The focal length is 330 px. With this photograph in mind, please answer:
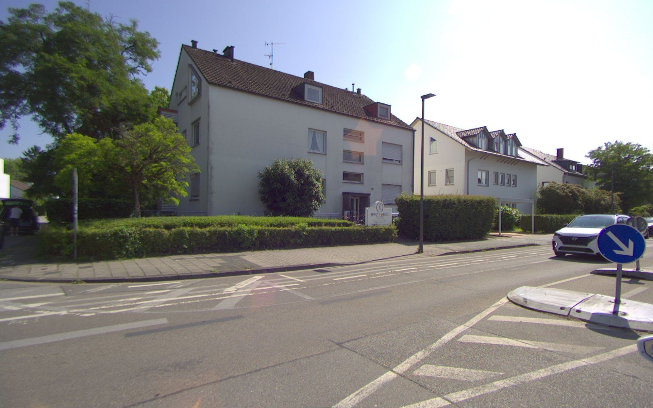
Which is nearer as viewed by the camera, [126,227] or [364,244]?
[126,227]

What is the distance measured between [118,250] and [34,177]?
17794mm

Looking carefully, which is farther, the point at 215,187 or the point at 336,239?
the point at 215,187

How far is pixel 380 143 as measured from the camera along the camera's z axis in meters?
24.1

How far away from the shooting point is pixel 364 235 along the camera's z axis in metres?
15.2

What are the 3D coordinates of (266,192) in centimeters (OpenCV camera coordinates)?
(-330, -72, 1783)

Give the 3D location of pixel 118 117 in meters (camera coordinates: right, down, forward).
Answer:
(-15.69, -6.37, 24.96)

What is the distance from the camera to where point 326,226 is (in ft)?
45.7

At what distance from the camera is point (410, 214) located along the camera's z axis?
1766 centimetres

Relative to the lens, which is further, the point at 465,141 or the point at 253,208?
the point at 465,141

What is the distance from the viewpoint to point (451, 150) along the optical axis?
102 feet

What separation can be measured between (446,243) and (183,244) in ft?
38.7

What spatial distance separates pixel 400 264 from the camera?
1048cm

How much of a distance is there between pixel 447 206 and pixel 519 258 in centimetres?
594

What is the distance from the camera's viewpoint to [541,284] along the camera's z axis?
7.38 metres

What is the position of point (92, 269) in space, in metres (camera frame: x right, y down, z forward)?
(-5.82, 1.48, 8.25)

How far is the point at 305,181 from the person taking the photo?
1756 cm

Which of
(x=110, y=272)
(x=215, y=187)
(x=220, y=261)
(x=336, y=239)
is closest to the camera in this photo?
(x=110, y=272)

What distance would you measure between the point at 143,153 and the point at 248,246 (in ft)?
14.9

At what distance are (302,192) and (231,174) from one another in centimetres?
391

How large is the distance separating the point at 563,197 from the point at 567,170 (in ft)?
40.8

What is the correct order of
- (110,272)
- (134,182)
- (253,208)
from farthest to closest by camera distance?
(253,208), (134,182), (110,272)

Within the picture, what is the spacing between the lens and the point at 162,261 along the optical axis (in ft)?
31.0
